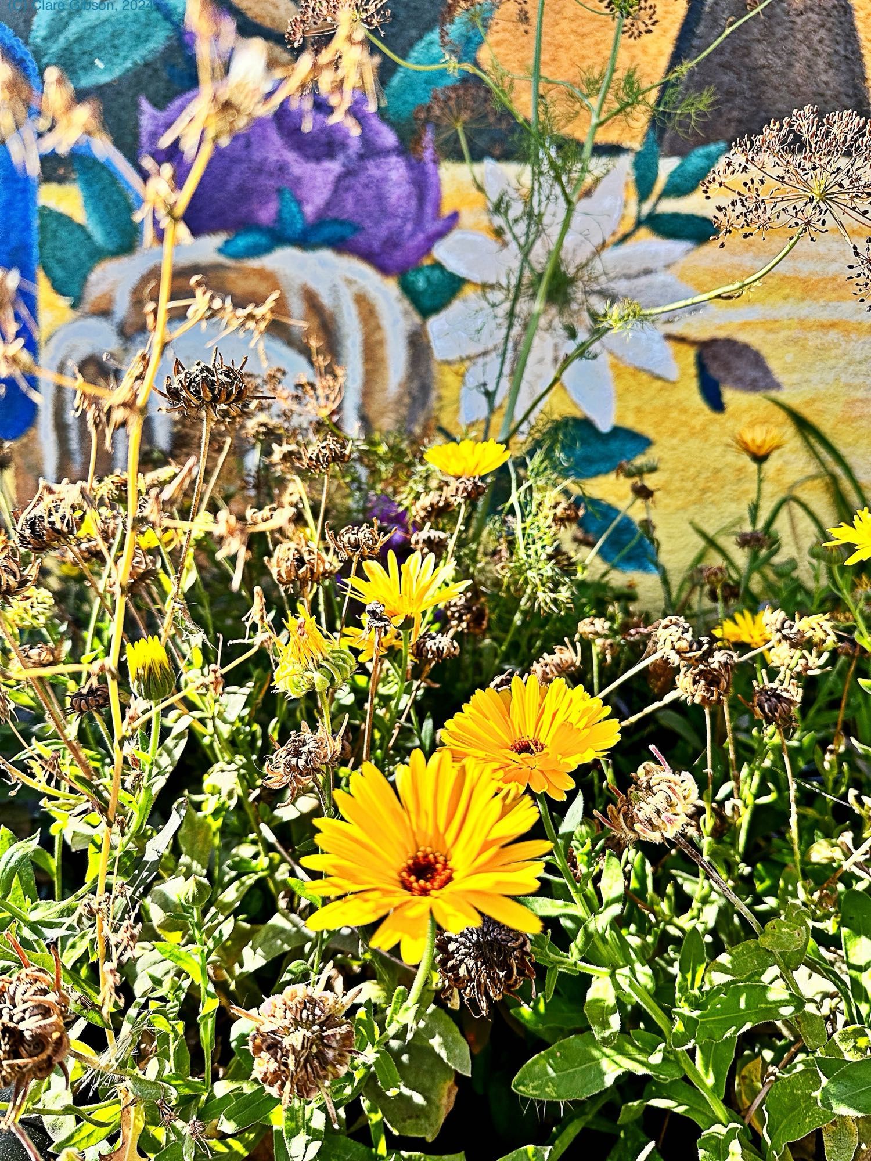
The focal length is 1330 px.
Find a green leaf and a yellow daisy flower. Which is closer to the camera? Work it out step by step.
Green leaf: pixel (578, 1068), depth ~ 35.3 cm
Yellow daisy flower: pixel (425, 854), depth ~ 30.7 cm
Depths: 30.7 < 35.3
Closer: yellow daisy flower
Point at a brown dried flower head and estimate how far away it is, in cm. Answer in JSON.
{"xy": [302, 1040], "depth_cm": 29.4}
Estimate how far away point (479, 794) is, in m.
0.305
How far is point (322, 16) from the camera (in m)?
0.516
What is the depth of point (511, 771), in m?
0.317
